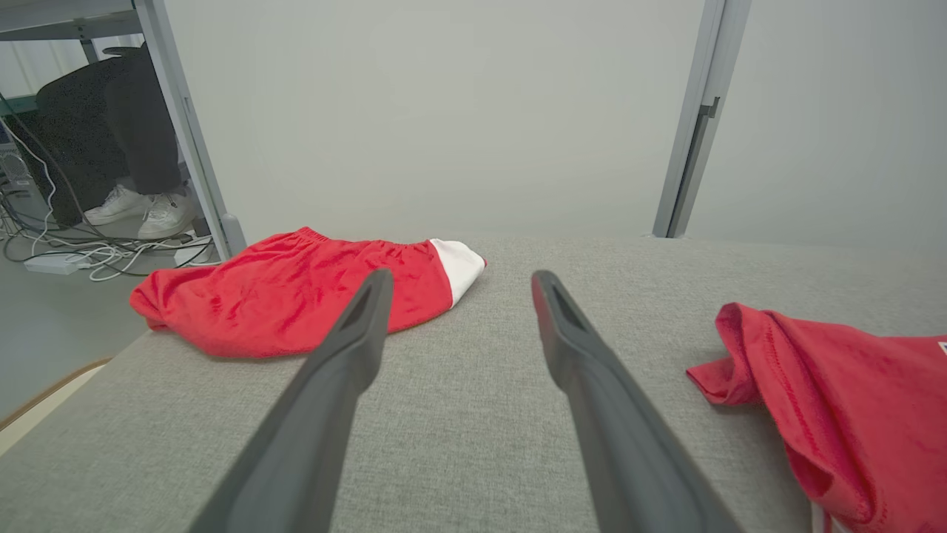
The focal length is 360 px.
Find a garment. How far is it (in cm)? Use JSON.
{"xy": [257, 306], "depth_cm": 29.0}
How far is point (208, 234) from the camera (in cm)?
127.8
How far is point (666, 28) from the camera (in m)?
0.566
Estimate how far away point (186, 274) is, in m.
0.345
